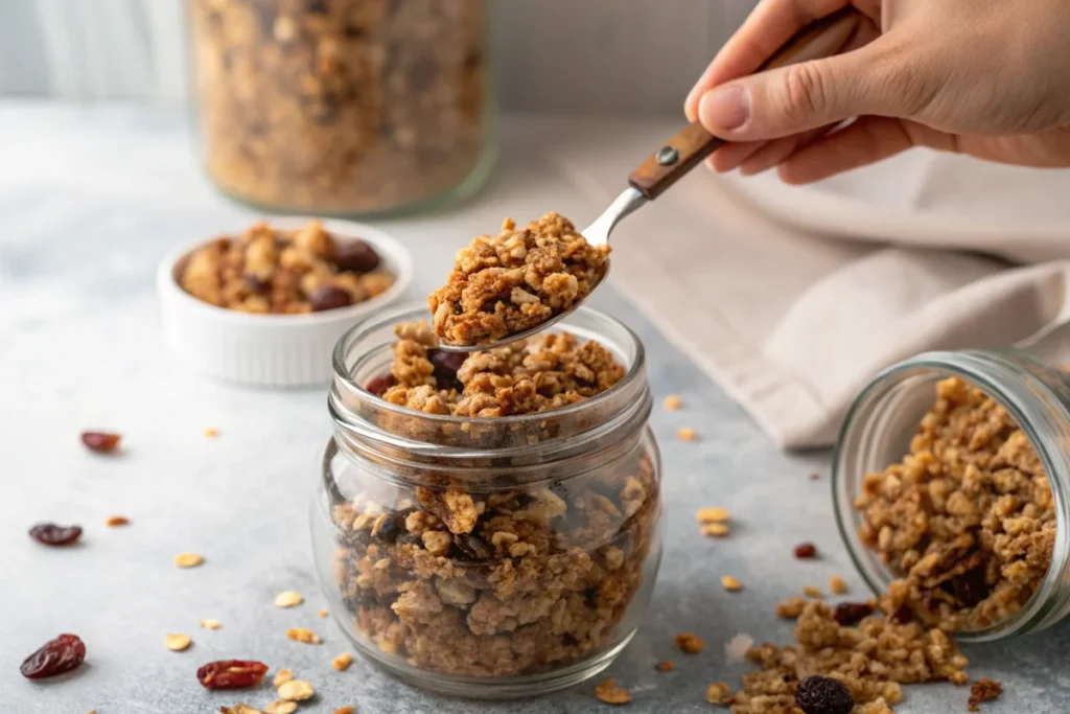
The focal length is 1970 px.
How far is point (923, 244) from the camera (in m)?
0.665
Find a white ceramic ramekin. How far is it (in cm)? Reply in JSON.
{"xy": [270, 331], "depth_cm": 63.4}
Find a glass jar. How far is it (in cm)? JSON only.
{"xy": [488, 526], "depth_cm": 46.9}
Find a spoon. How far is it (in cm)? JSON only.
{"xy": [685, 155], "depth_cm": 53.4}
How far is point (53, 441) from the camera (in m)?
0.602
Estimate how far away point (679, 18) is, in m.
0.841
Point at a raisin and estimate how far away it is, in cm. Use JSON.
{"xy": [231, 674], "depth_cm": 48.9}
